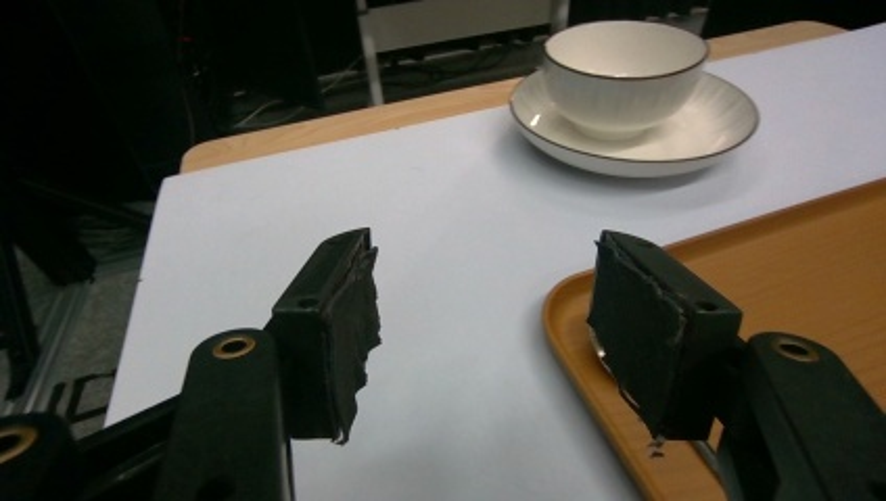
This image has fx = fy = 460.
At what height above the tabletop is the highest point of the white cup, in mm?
Approx. 73 millimeters.
